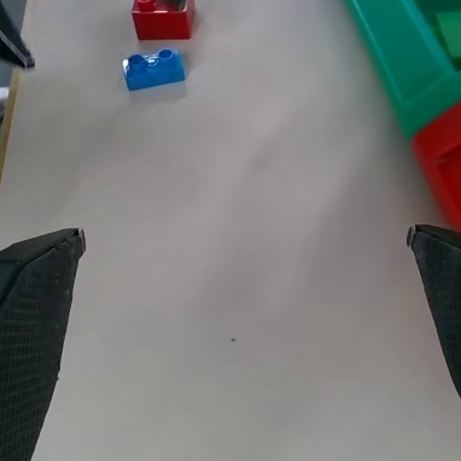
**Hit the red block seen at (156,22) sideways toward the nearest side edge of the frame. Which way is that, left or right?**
left

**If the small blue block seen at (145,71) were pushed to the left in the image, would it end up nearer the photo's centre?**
no

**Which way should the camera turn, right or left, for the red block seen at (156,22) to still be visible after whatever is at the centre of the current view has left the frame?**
left

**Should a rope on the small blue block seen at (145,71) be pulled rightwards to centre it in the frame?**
yes

